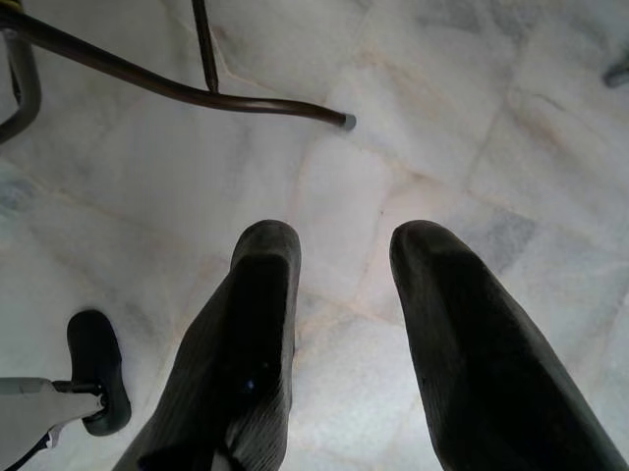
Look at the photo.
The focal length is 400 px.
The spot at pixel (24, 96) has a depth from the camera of 17.8 in.
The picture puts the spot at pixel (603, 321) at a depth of 26.3 in.
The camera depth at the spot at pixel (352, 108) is 26.3 in.
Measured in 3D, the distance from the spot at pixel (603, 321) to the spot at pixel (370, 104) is 21.3 in.
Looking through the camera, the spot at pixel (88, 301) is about 25.0 in away.
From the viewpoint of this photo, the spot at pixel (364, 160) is 26.2 in away.
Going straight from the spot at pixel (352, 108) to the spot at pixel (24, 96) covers 17.9 in.
